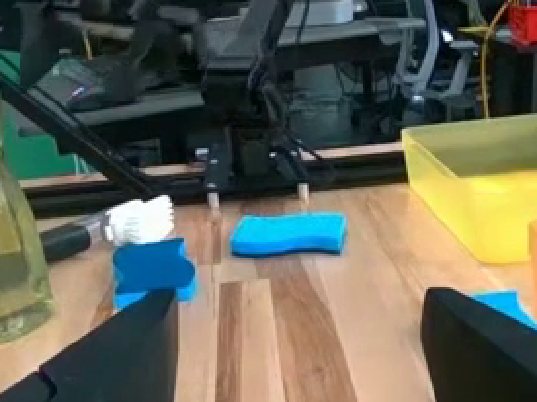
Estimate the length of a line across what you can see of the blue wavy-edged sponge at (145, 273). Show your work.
True size ≈ 7.2 cm
Edges: (114, 277), (194, 268)
Size in pixels = √((194 − 114)² + (277 − 268)²) = 81 px
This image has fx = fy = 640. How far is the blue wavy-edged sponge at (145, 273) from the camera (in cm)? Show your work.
Distance = focal length × true size / size in pixels = 640 × 7.2 / 81 = 56.9 cm
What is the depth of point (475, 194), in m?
0.537
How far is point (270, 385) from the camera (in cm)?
41.3
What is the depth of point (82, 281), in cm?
58.9
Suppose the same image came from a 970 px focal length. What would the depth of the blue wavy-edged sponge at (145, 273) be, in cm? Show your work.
Distance = focal length × true size / size in pixels = 970 × 7.2 / 81 = 86.2 cm
